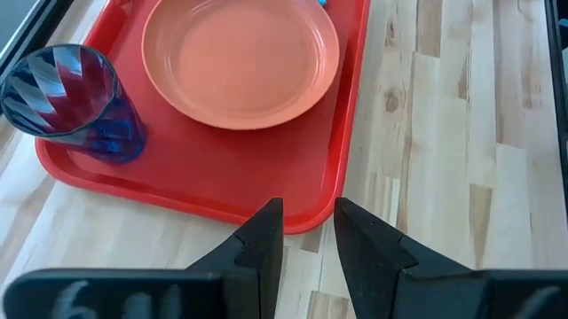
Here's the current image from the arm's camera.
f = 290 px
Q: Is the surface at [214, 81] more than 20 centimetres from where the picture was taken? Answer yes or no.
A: yes
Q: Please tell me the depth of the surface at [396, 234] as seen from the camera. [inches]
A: The surface at [396, 234] sits about 2.9 inches away.
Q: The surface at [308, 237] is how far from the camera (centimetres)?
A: Looks like 33.5 centimetres.
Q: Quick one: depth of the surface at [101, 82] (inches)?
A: The camera is 11.5 inches from the surface at [101, 82].
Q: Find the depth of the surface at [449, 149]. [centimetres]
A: 39.1 centimetres or so.
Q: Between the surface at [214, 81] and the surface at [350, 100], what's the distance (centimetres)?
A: Best guess: 18.2 centimetres.
